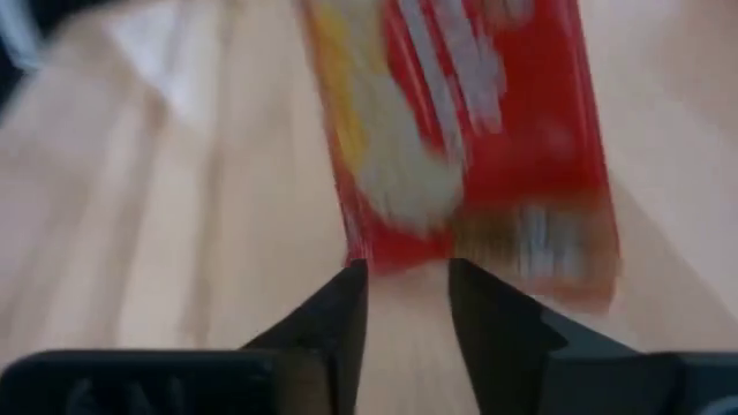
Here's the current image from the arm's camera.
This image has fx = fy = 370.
[request] Estimate the left/right move needed to align the gripper with the popcorn bag near column 482, row 91. Report lengths in centimeters. Spell it out.
[reply] right: two centimetres
[request] The popcorn bag near column 482, row 91 — how far ahead of the fingertips along the approach axis? Report lengths in centimeters. Spell it out.
[reply] one centimetre
[request] In the gripper's own coordinates, how far up or down is the popcorn bag near column 482, row 91 from its approach axis? Report lengths in centimeters. Spell it out.
[reply] up: five centimetres
